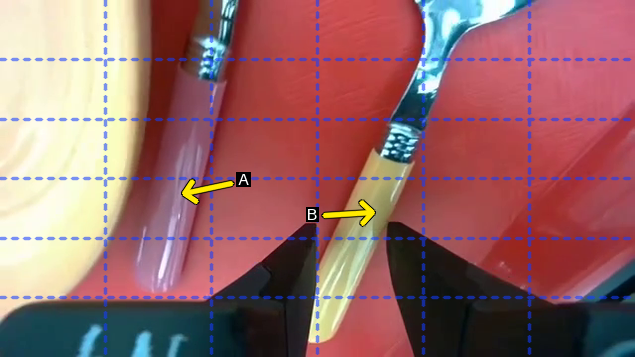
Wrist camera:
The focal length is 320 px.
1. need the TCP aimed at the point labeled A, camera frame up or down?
up
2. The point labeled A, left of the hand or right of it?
left
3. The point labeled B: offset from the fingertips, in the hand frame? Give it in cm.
0.6 to the right; 1.0 up; 0.3 back
